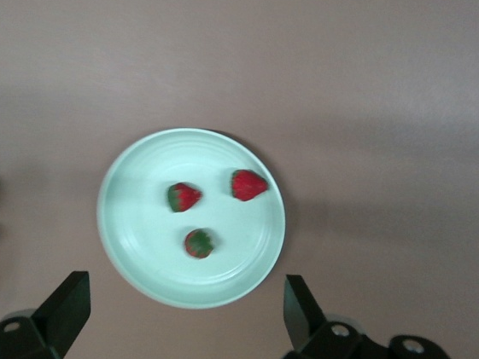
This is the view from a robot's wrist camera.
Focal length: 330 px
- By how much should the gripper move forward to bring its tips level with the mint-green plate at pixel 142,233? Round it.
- Approximately 21 cm.
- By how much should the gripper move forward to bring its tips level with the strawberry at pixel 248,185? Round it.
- Approximately 17 cm.
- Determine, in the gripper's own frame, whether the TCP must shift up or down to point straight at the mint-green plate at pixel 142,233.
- Down.
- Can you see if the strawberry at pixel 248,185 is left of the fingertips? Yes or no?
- No.
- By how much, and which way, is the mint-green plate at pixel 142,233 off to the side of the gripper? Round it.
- 7 cm left.
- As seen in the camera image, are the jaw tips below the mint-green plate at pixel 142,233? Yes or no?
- Yes.
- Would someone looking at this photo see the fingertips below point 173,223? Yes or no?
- Yes.
